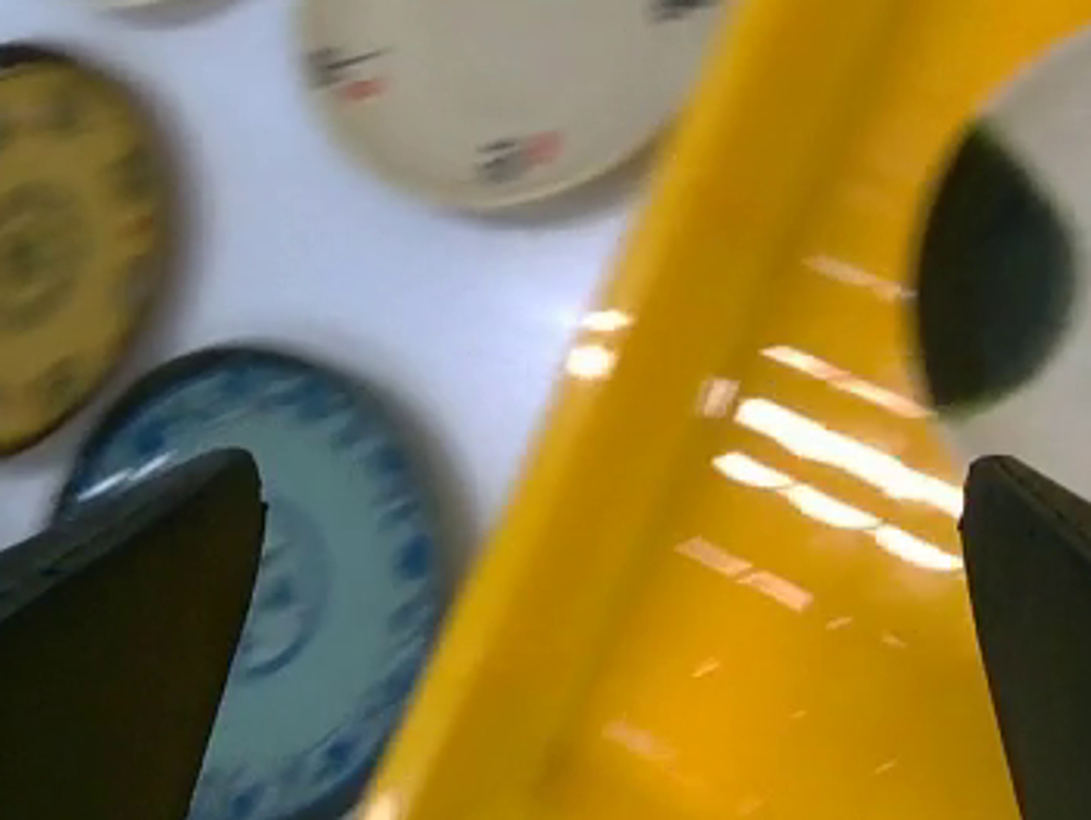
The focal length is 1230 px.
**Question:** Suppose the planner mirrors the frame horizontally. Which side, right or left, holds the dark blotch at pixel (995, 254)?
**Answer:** left

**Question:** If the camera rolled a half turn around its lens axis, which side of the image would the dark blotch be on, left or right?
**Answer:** left

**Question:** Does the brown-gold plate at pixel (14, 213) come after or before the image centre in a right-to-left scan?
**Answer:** after

